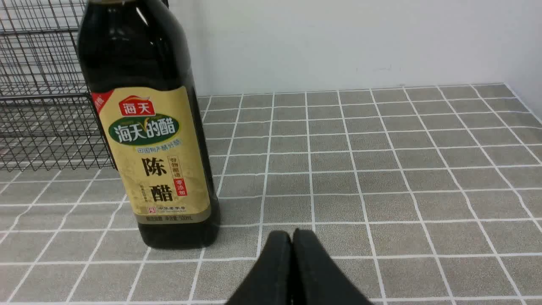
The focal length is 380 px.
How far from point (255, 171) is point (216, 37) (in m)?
0.227

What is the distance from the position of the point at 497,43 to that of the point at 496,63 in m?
0.030

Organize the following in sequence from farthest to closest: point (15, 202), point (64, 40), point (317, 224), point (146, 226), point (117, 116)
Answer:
point (64, 40)
point (15, 202)
point (317, 224)
point (146, 226)
point (117, 116)

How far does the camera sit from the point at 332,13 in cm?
51.7

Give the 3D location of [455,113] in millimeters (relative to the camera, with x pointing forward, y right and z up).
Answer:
(505, 231, 60)

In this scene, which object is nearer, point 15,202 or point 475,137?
point 15,202

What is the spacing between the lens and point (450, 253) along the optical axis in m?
0.313

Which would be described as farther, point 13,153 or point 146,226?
point 13,153

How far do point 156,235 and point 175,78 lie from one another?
5.60 inches

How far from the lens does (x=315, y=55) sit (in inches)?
21.75

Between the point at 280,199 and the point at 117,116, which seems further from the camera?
the point at 280,199

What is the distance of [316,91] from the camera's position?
585mm

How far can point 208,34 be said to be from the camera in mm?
537

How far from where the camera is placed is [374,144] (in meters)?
0.455

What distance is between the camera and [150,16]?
21.5cm

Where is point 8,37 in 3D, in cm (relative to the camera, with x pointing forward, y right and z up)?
(54.0, -38.1, 17.2)

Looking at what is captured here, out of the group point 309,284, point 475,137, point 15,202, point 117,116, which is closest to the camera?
point 309,284

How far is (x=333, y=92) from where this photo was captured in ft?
1.889

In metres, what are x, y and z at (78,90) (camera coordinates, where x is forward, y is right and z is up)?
(0.589, -0.307, 0.105)

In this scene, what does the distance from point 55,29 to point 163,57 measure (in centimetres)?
40.9

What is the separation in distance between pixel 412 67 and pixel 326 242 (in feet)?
1.132

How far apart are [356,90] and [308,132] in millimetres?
141

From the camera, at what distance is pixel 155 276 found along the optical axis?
308 mm
